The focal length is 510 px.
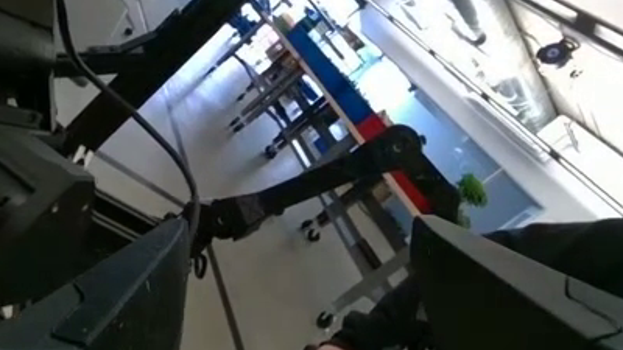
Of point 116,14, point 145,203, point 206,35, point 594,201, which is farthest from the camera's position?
point 594,201

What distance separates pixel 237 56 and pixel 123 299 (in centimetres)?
483.0

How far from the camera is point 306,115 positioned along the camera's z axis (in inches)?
168.52

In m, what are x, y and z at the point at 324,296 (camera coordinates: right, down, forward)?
(0.086, 0.880, 3.769)

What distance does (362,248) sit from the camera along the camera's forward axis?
3787mm

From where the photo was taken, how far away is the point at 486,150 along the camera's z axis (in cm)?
513.4

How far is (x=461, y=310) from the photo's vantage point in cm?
9.0

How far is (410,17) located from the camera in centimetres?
500.6

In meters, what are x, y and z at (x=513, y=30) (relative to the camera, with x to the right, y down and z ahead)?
(1.928, -1.402, 5.031)

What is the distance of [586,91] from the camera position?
4.87m

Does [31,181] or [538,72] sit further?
[538,72]

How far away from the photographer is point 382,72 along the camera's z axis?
5.06 m

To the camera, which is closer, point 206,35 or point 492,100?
point 206,35

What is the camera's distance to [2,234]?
0.639 ft

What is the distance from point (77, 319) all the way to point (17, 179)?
17.3 centimetres

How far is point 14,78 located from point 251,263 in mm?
3064

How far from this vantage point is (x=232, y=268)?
2.96 m

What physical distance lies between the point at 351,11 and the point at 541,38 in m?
1.80

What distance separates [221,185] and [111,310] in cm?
346.4

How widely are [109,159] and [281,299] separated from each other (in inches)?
54.58

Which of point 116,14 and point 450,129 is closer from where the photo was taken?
point 116,14

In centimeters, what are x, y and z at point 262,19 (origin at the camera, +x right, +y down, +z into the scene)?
(-45.8, -145.0, 460.7)

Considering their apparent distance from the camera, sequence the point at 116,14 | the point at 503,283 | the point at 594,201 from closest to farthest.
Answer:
the point at 503,283, the point at 116,14, the point at 594,201
